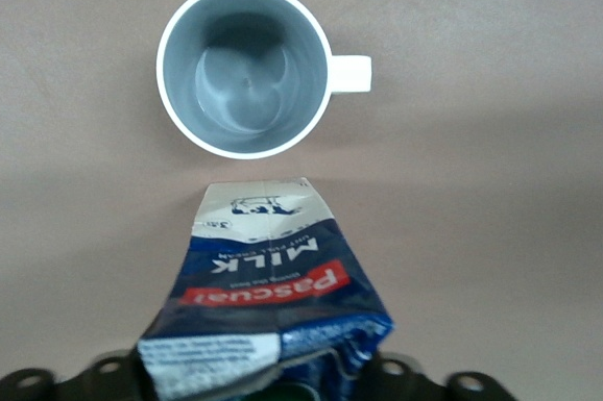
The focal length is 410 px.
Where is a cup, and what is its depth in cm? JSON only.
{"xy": [249, 73], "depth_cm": 27.3}
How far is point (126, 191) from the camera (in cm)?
28.6
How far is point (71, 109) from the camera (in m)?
0.27
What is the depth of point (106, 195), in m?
0.28
